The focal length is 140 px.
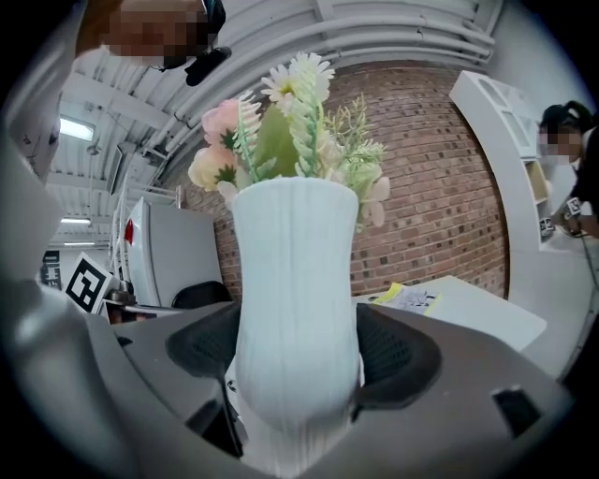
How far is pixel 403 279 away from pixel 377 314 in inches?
33.15

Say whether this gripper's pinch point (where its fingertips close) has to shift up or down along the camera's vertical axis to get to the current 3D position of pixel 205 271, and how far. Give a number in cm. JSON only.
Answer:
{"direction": "down", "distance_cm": 19.0}

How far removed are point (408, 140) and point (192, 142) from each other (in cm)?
226.9

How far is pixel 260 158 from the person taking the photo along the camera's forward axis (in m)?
0.07

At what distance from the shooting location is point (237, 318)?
7.3 cm

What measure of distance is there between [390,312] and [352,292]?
0.81m

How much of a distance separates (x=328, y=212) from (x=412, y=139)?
1.07 meters

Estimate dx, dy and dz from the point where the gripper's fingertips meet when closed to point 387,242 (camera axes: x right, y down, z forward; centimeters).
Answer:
(49.4, -2.5, 60.2)

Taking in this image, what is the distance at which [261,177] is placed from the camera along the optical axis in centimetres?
7.1

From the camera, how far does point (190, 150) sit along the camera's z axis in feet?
4.47

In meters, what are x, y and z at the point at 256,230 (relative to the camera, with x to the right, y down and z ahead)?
(-0.019, -0.003, 0.061)

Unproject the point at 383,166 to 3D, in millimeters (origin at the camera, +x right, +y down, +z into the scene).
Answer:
(488, -413, 707)

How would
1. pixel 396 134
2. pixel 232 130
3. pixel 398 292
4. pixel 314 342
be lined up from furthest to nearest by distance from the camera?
pixel 396 134
pixel 398 292
pixel 232 130
pixel 314 342

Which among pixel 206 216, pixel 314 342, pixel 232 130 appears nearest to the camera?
pixel 314 342

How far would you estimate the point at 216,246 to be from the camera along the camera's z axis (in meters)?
1.13

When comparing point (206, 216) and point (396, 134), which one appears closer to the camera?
point (396, 134)

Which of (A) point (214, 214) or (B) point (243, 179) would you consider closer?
(B) point (243, 179)

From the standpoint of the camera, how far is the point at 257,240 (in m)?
0.06

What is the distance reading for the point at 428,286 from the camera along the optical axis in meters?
0.55

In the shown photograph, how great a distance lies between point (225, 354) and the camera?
0.193 feet

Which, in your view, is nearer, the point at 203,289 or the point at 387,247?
the point at 387,247

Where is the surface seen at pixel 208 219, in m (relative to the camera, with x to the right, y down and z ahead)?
(-0.730, -0.146, 1.014)

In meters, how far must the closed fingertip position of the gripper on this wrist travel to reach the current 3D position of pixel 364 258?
0.75

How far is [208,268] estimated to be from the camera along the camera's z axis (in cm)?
91.8

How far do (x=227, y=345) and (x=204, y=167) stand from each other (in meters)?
0.12

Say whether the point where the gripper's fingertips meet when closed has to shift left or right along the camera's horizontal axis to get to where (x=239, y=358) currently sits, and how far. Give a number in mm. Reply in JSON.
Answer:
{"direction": "left", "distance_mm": 27}

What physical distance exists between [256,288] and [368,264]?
804mm
